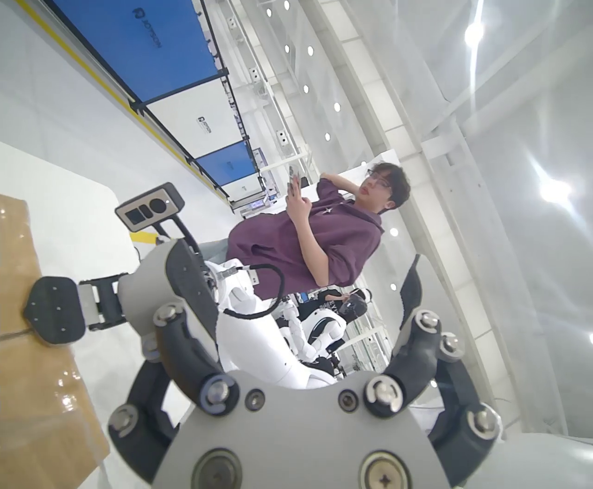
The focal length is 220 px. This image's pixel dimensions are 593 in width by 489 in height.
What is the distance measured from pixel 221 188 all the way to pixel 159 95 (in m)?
3.054

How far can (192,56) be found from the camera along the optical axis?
2126mm

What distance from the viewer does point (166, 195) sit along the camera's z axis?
258 mm

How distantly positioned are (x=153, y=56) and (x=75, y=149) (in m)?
1.341

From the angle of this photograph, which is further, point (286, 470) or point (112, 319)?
point (112, 319)

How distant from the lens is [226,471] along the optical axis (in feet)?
0.153

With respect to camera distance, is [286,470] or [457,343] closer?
[286,470]

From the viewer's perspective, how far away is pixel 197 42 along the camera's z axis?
201.4 cm

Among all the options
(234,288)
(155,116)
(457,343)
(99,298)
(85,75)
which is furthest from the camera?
(155,116)

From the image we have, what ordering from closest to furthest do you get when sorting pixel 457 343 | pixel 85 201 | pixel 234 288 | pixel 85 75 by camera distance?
pixel 457 343
pixel 234 288
pixel 85 201
pixel 85 75

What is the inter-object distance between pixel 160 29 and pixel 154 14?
0.446ft

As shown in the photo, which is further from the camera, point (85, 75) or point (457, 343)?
point (85, 75)

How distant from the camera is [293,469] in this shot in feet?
0.156

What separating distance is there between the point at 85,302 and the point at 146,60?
2.855m

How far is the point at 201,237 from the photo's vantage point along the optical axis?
3.096 metres

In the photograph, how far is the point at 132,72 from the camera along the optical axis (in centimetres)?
201.0

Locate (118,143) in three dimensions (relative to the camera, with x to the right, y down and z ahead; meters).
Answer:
(-1.627, -0.896, 1.866)

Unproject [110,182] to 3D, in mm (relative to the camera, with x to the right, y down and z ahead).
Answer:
(-1437, -466, 1583)

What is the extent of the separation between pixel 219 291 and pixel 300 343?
1.414 metres

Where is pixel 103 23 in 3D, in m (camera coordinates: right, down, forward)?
(-1.581, -1.754, 1.528)

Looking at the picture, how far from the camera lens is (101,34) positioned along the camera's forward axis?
5.221 ft

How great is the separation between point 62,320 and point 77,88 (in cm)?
235.0

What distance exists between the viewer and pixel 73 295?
0.616ft
